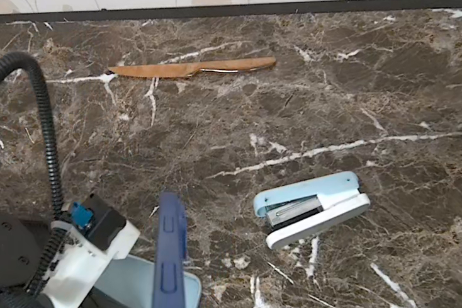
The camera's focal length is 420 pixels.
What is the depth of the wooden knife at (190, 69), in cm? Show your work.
True span ≈ 20.4 cm
Opposite edges: (115, 74), (275, 64)
Apparent span = √((275 - 115)² + (74 - 64)²) = 160 px
Depth = focal length · true span / apparent span = 420 · 20.4 / 160 = 53.5 cm
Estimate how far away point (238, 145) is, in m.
0.484
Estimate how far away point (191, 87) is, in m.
0.528
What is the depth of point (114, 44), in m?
0.580
